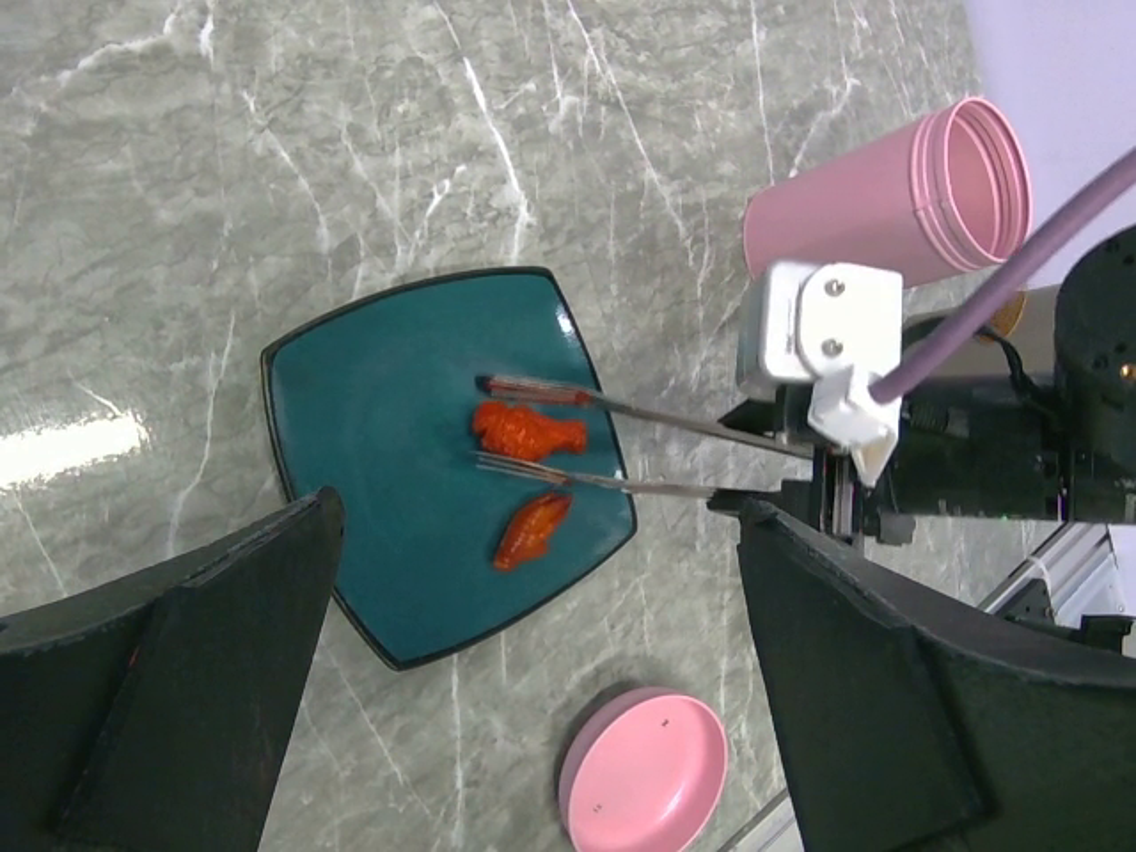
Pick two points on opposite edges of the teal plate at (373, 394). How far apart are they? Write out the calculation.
Actual size ≈ 18.6 cm
Edges: (382, 294), (520, 617)
Apparent size = √((520 − 382)² + (617 − 294)²) = 351 px
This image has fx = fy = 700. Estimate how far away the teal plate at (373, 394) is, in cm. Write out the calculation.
Distance from the camera = focal length × actual size ÷ apparent size = 700 × 18.6 ÷ 351 = 37.1 cm
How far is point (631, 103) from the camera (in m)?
0.474
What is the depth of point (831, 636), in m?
0.098
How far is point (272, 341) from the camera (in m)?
0.338
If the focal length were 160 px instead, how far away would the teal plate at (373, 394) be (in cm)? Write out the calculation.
Distance from the camera = focal length × actual size ÷ apparent size = 160 × 18.6 ÷ 351 = 8.5 cm
